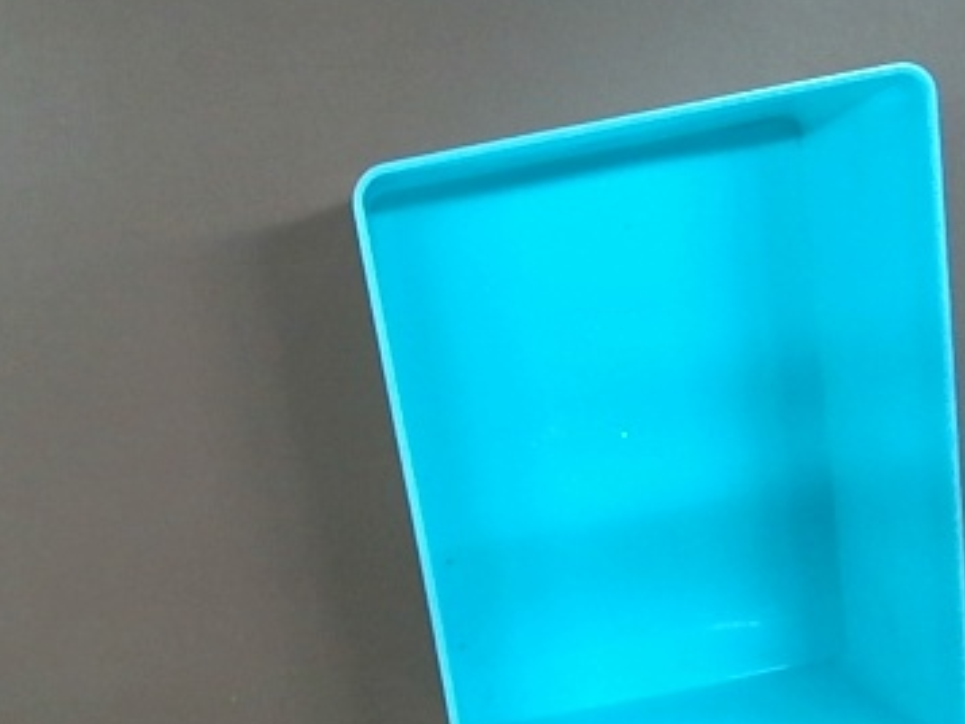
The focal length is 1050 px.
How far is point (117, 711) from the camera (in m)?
0.57
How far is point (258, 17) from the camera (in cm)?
50.0
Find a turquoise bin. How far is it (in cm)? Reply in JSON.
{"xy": [666, 328], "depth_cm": 53.7}
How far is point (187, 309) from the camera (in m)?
0.53
